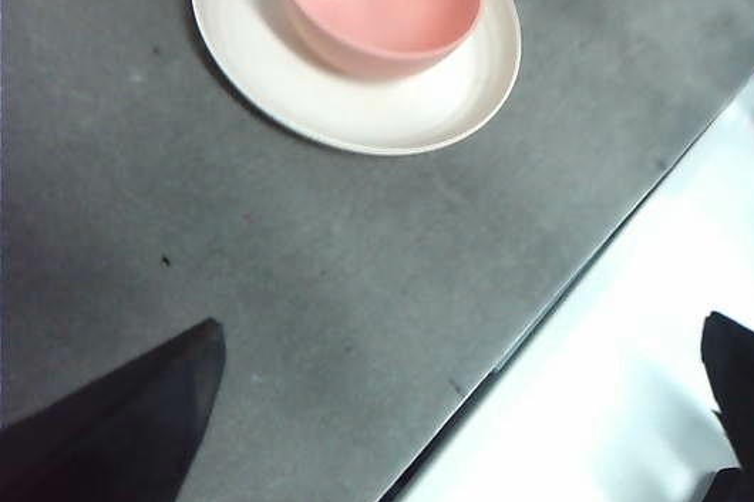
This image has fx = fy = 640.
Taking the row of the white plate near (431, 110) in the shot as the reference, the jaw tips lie below it.
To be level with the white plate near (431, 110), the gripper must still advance 29 centimeters.
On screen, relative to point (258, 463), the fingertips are higher.
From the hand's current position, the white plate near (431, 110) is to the left.
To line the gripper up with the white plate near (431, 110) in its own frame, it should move 2 centimeters left and 3 centimeters down.
